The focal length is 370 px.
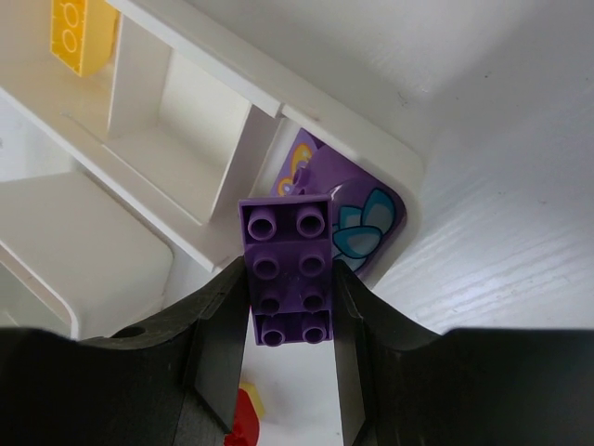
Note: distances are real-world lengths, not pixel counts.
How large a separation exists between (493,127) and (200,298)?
0.14 m

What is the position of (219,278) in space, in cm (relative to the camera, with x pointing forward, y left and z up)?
(11.8, 2.8, -1.9)

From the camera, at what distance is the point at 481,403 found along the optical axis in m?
0.03

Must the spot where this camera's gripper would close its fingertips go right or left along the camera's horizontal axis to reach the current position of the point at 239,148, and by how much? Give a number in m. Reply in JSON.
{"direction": "left", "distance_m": 0.026}

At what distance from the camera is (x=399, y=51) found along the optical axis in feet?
0.54

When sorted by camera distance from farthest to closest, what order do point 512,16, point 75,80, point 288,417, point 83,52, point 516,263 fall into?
point 288,417, point 75,80, point 83,52, point 516,263, point 512,16

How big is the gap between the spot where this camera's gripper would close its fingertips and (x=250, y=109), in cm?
7.3

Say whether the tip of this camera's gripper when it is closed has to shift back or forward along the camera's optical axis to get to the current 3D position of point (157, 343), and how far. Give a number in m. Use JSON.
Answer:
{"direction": "back", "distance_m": 0.085}

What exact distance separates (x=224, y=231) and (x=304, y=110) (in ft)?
0.30

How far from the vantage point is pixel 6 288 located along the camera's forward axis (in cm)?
36.1

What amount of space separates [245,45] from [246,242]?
11.9cm

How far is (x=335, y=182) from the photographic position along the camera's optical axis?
0.457 ft

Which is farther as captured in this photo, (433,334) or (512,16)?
(512,16)

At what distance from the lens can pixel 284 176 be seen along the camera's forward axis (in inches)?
7.16

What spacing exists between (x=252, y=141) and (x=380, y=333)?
0.14 m

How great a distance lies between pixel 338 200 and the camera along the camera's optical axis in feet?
0.46

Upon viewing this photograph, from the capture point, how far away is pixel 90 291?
0.23 meters

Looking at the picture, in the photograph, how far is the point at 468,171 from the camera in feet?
0.56

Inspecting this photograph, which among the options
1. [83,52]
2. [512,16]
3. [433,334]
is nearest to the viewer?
[433,334]

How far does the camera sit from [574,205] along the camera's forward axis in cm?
15.5

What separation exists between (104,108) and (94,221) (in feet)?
0.29

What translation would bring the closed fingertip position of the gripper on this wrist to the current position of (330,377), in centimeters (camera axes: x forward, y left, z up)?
(11.9, -2.5, -9.7)

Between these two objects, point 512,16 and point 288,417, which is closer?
point 512,16

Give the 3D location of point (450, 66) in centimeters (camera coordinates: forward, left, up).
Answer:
(15.7, -6.3, 6.7)

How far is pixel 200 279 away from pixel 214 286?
0.655 ft

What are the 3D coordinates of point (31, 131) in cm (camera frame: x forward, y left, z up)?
(33.3, 25.4, 8.2)
